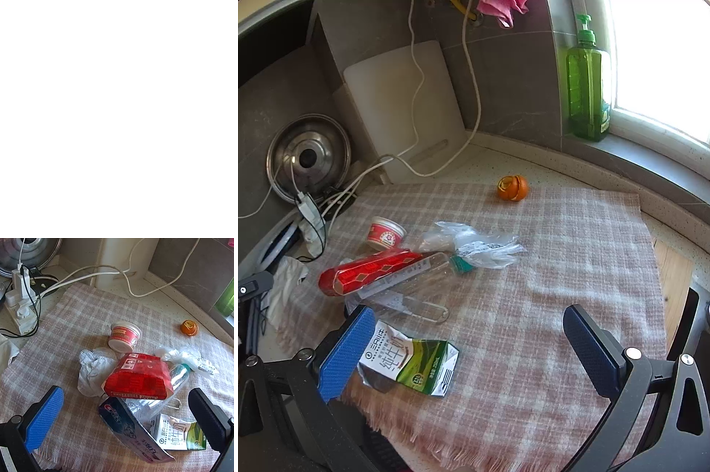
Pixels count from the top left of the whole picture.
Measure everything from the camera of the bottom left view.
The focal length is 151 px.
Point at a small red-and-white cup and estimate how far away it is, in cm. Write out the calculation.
Pixel: (125, 336)
Edge pixels: (116, 351), (130, 322)
Apparent size = √((130 - 116)² + (351 - 322)²) = 32 px
Real size ≈ 6.8 cm
Depth = focal length × real size / apparent size = 151 × 6.8 / 32 = 32.1 cm
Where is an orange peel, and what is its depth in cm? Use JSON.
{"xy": [189, 327], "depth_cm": 44.9}
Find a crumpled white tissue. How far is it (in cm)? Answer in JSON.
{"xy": [92, 369], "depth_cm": 27.0}
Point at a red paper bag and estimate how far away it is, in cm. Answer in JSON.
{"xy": [138, 379], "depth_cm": 19.8}
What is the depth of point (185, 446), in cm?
20.1
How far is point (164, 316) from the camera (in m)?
0.482
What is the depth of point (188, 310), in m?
0.578
